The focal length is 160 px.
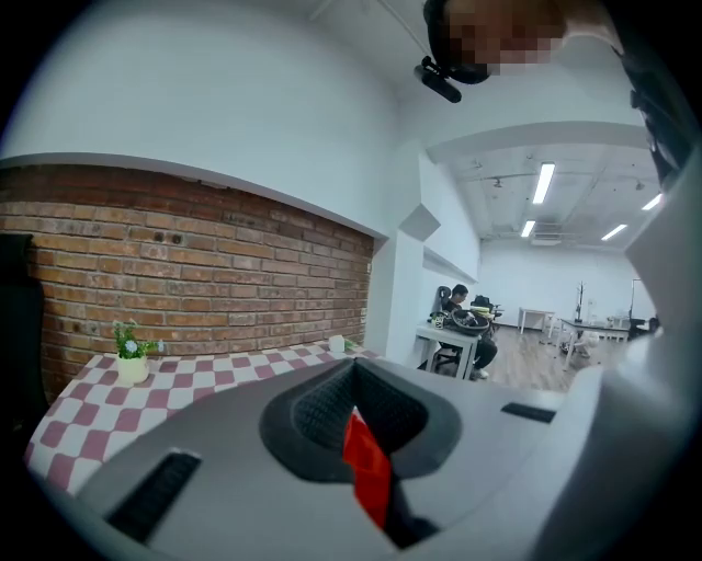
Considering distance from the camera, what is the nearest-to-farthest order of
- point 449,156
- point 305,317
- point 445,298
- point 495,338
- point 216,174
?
point 216,174
point 305,317
point 449,156
point 445,298
point 495,338

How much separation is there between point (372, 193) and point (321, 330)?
0.850m

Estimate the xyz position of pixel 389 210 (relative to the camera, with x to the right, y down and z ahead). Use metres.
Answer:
(0.248, -0.465, 1.043)

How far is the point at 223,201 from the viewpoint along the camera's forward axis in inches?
20.30

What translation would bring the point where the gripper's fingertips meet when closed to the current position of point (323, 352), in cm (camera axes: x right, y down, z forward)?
(-15.0, 29.2, 64.0)

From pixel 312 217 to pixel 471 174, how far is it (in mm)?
2886

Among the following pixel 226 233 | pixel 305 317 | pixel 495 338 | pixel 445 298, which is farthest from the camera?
pixel 495 338

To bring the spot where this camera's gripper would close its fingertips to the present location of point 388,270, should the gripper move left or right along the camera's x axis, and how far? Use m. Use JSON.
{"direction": "right", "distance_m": 0.224}

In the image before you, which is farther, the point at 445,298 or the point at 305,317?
the point at 445,298

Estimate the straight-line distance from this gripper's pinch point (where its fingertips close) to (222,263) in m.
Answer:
0.682

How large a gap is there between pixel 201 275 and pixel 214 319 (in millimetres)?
177

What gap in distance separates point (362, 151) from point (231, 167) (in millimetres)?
726

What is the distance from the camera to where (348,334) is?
1.041 m

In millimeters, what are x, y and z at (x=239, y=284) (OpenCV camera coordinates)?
(-459, 16, 597)

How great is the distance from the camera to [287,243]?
2.402 ft

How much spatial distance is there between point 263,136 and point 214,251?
0.479 meters

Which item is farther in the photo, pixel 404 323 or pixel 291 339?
pixel 404 323

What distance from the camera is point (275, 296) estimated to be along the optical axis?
27.89 inches

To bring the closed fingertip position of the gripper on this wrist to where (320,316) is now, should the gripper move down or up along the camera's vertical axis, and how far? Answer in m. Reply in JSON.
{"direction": "down", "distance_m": 0.143}

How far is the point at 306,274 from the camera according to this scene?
814mm

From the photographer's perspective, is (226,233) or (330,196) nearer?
(226,233)

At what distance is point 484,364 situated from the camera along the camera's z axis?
5.574ft

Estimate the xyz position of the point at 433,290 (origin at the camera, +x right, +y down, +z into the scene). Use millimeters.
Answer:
(1067, 140, 2051)

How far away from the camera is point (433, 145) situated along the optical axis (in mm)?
918

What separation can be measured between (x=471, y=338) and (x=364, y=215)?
119.3 cm

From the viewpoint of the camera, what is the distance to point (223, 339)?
55.1cm

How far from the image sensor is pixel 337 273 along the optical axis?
948mm
